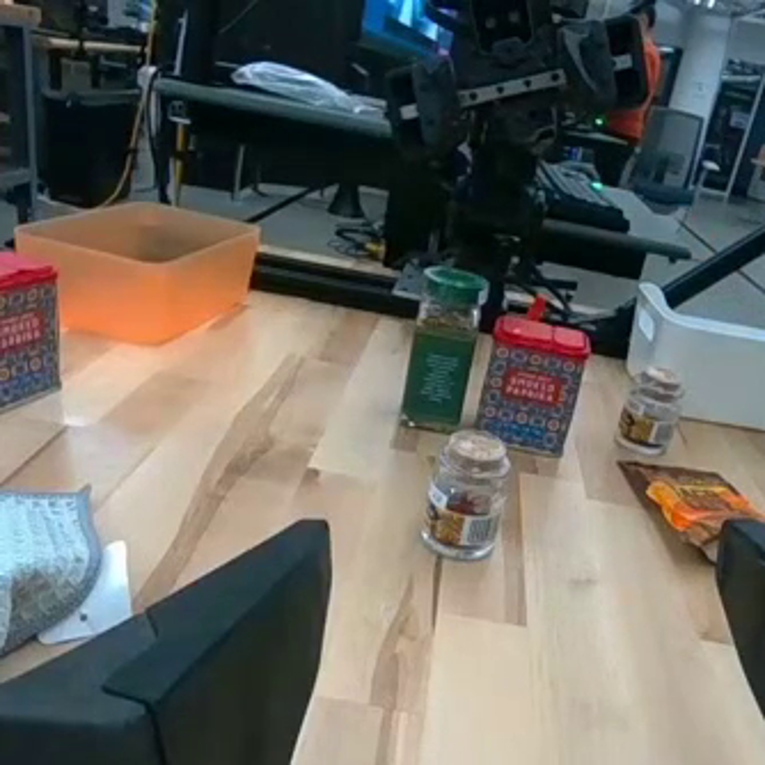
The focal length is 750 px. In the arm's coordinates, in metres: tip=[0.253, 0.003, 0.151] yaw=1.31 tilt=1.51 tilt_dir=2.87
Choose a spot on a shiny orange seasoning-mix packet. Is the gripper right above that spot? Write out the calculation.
Shiny orange seasoning-mix packet: pixel (695, 500)
Going straight down, the gripper lands: below the picture
Error right in the picture ≈ 0.170 m
Error up in the picture ≈ 0.323 m
Picture right, in the arm's axes = (cos(yaw), sin(yaw)) = (cos(1.31), sin(1.31)) = (0.258, 0.966)
Picture up, in the arm's axes = (-sin(yaw), cos(yaw)) = (-0.966, 0.258)
Move = error right × picture right + error up × picture up = 0.170 × (0.258, 0.966) + 0.323 × (-0.966, 0.258) = (-0.268, 0.248) m
Goal = tip + move = (0.253, 0.003) + (-0.268, 0.248) = (-0.015, 0.251) m
Distance to move = √((-0.268)² + 0.248²) = 0.365 m
Lined up (within 0.02 m)? 0.365 ≥ 0.02, so no
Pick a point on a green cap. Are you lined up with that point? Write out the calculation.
Green cap: pixel (456, 287)
Going straight down, the gripper lands: below the picture
Error right in the picture ≈ -0.003 m
Error up in the picture ≈ 0.389 m
Picture right, in the arm's axes = (cos(yaw), sin(yaw)) = (cos(1.31), sin(1.31)) = (0.258, 0.966)
Picture up, in the arm's axes = (-sin(yaw), cos(yaw)) = (-0.966, 0.258)
Move = error right × picture right + error up × picture up = -0.003 × (0.258, 0.966) + 0.389 × (-0.966, 0.258) = (-0.377, 0.097) m
Goal = tip + move = (0.253, 0.003) + (-0.377, 0.097) = (-0.124, 0.100) m
Distance to move = √((-0.377)² + 0.097²) = 0.389 m
Lined up (within 0.02 m)? 0.389 ≥ 0.02, so no
